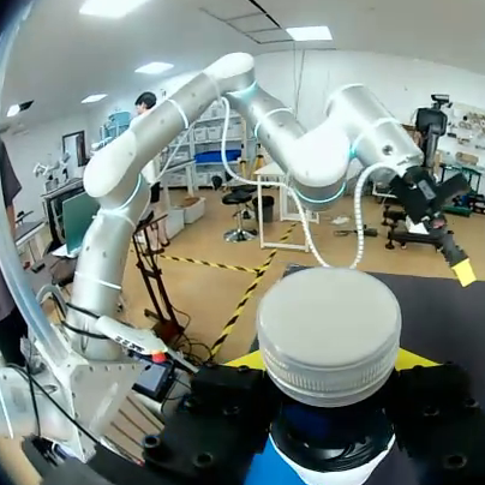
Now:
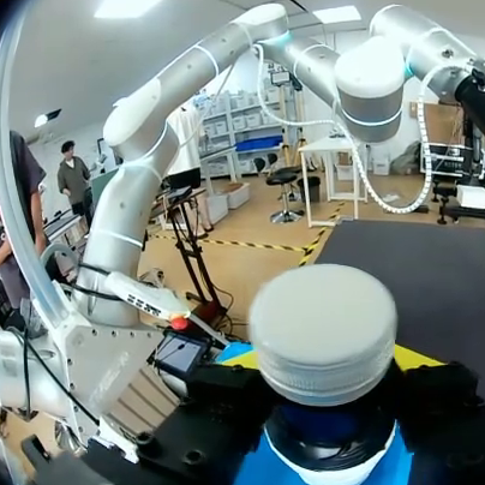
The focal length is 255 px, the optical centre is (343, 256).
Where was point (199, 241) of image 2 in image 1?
[157, 259]
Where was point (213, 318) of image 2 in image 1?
[170, 337]
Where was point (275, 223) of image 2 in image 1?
[229, 242]
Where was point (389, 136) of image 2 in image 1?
[332, 206]
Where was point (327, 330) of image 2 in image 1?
moved
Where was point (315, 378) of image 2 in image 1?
moved
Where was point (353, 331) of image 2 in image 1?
moved
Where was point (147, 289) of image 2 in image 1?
[131, 331]
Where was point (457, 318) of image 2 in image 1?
hidden
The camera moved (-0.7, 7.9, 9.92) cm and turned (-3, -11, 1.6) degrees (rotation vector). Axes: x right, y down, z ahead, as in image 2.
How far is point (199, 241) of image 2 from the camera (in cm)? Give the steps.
Same point in image 1: (157, 259)
Lens distortion: too large to triangulate
Depth by eye ≈ 218.4 cm
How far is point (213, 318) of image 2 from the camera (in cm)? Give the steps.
Same point in image 1: (170, 337)
Lens distortion: too large to triangulate
Depth by eye ≈ 126.0 cm
